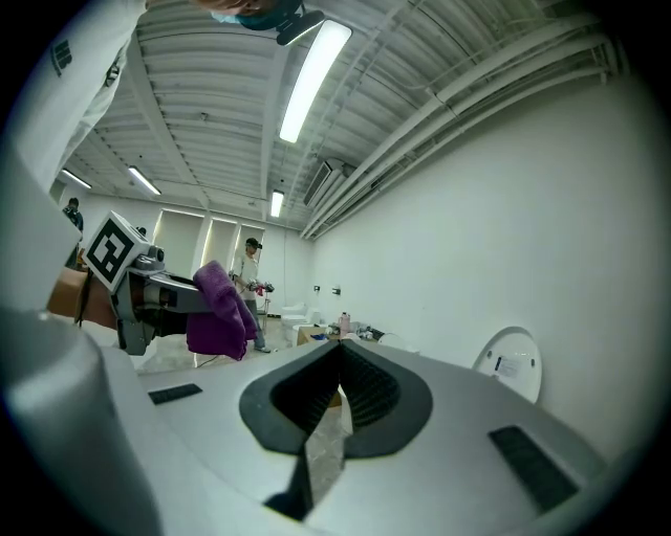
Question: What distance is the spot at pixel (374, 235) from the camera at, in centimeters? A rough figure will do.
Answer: 211

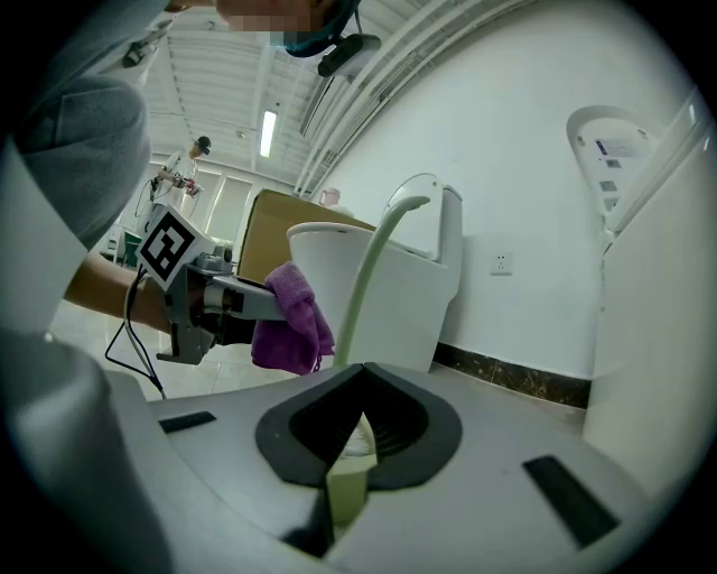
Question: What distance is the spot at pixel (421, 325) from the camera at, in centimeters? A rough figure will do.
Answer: 49

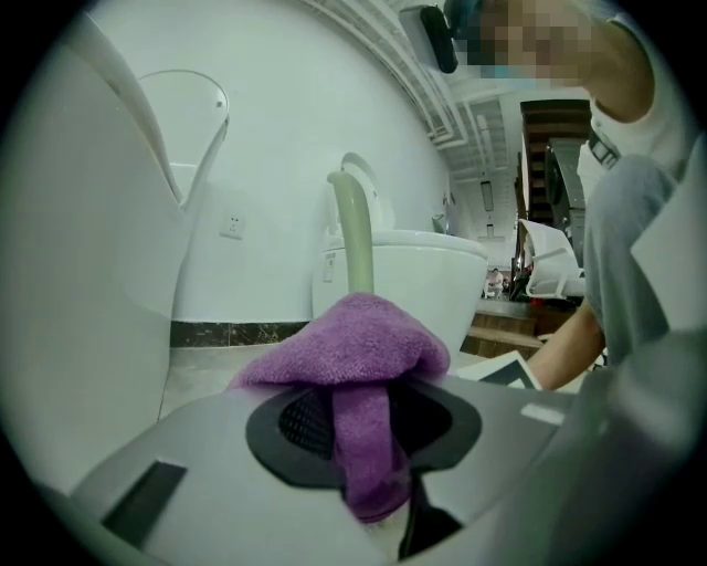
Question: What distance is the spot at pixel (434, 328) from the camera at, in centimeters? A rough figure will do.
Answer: 40

